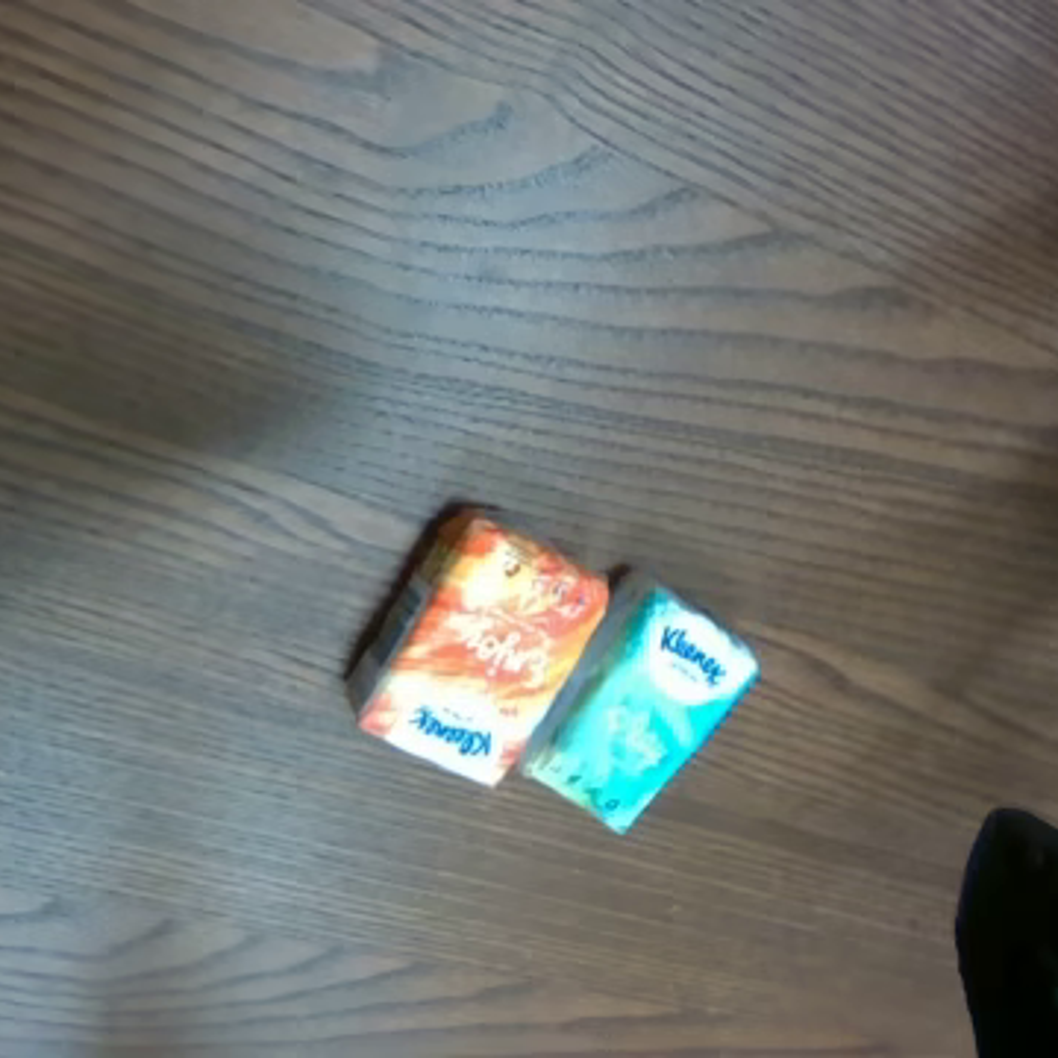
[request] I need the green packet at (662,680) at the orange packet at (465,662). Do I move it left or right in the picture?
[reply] left
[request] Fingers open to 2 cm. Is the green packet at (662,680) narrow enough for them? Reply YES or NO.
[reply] NO.
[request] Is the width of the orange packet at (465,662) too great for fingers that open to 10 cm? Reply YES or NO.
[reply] NO.
